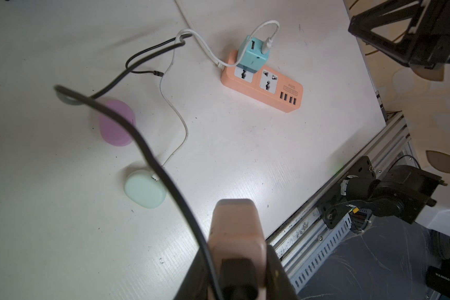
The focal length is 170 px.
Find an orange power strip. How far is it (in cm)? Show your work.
Position in the image: (266, 86)
Edge pixels: (226, 67), (301, 100)
Size in pixels = sqrt((301 - 226)^2 + (100 - 67)^2) = 82 px
True size ≈ 15.5 cm
Distance from the camera = focal length * true size / size in pixels = 170 * 15.5 / 82 = 32.1 cm
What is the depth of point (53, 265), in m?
0.23
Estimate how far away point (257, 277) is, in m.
0.07
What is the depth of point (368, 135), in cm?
45.9
